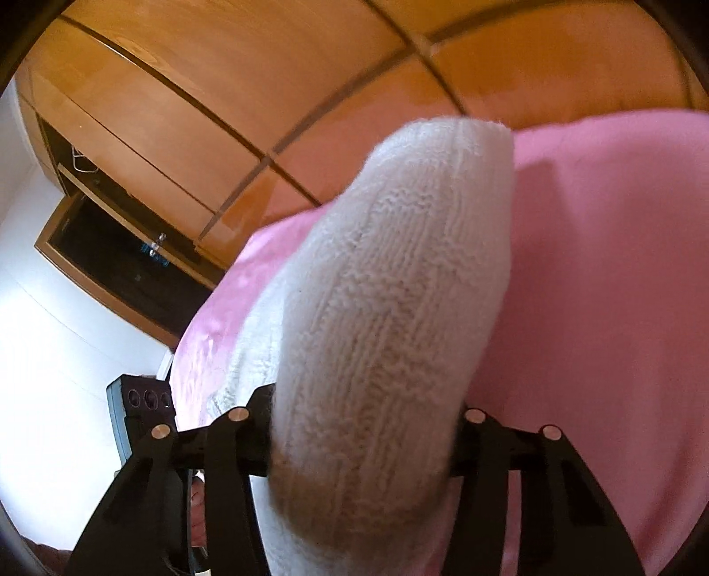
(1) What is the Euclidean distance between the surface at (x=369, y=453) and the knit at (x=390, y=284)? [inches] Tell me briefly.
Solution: The Euclidean distance from the surface at (x=369, y=453) to the knit at (x=390, y=284) measures 2.0 in.
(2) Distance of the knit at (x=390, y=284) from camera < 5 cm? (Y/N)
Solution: N
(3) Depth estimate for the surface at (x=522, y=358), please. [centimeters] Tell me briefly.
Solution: The surface at (x=522, y=358) is at a depth of 13.1 cm.
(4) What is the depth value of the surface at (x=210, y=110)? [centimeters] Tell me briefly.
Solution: Looking through the camera, the surface at (x=210, y=110) is about 40.1 cm away.
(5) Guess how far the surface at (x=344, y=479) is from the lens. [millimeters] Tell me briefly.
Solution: Looking through the camera, the surface at (x=344, y=479) is about 64 mm away.
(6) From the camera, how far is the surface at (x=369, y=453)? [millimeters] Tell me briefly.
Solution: Looking through the camera, the surface at (x=369, y=453) is about 67 mm away.
